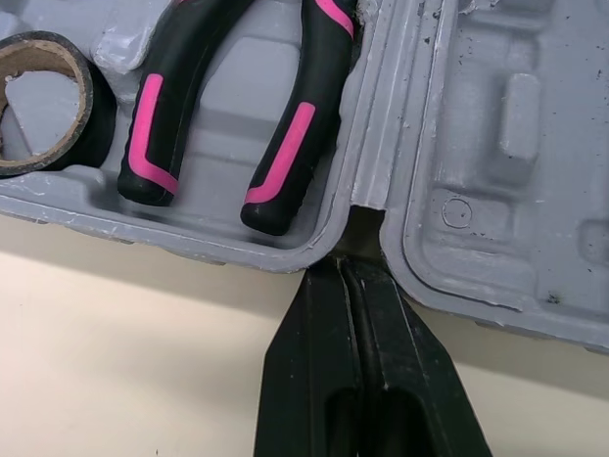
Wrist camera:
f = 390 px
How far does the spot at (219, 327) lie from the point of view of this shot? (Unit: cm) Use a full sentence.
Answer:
The camera sees the spot at (219, 327) at a depth of 10.2 centimetres.
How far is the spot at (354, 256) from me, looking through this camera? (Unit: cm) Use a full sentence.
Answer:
In camera coordinates, the spot at (354, 256) has a depth of 10.1 centimetres.
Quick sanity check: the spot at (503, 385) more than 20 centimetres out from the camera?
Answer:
no
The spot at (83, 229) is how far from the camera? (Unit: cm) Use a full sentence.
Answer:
From the lens, the spot at (83, 229) is about 8.7 centimetres away.
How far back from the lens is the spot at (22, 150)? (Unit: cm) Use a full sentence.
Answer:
The range from the camera to the spot at (22, 150) is 10.6 centimetres.
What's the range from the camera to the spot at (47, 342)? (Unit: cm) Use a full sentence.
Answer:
The z-distance from the camera to the spot at (47, 342) is 10.3 centimetres.
